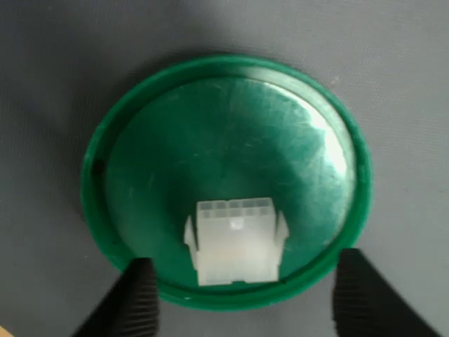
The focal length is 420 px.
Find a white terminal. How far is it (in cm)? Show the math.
Position in the image: (235, 242)
Edges: (187, 244), (286, 238)
Apparent size = √((286 − 187)² + (244 − 238)²) = 99 px
True size ≈ 3.0 cm
Depth = focal length × true size ÷ apparent size = 420 × 3.0 ÷ 99 = 12.7 cm
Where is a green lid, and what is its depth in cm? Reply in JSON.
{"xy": [224, 105], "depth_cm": 12.2}
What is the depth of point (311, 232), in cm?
14.1
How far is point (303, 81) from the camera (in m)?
0.118
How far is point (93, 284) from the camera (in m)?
0.155
